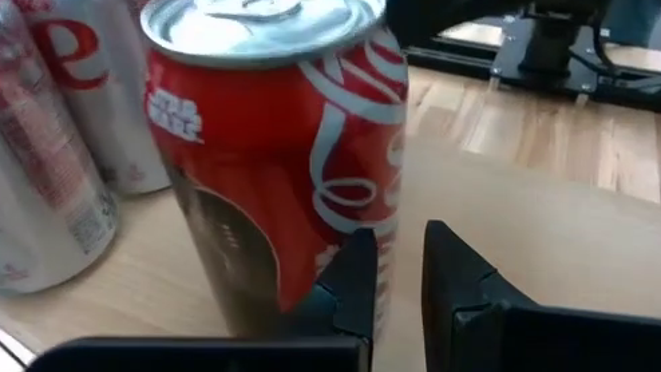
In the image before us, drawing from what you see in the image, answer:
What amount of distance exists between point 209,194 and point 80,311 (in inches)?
4.94

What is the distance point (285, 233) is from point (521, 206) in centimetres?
15.2

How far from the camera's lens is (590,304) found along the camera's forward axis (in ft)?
0.57

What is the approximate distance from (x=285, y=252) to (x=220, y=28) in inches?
2.12

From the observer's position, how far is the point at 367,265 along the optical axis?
80 millimetres

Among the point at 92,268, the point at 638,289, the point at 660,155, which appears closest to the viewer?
the point at 638,289

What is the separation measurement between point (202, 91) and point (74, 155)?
0.400ft

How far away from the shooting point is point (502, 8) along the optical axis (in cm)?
15.9

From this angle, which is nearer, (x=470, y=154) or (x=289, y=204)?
(x=289, y=204)

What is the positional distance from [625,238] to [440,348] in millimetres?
173

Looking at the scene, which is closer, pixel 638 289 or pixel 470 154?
pixel 638 289

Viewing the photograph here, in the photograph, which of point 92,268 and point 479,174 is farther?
point 479,174

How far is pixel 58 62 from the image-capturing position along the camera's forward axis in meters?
0.17

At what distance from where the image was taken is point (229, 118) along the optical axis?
8.4 cm

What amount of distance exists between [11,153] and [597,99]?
1.966 feet

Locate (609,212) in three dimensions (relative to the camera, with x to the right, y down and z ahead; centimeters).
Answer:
(13.5, 1.3, 20.8)

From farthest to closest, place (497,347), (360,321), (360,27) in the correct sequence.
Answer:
(360,27) → (360,321) → (497,347)

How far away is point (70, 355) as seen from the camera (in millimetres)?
34

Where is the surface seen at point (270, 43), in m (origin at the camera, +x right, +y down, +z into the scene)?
(-0.011, -0.027, 0.082)

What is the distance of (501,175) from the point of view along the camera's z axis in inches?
9.10

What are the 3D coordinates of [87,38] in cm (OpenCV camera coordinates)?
(-9.7, -5.9, 17.1)

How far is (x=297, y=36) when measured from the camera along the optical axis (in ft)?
0.27

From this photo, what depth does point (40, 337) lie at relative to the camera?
0.576 ft
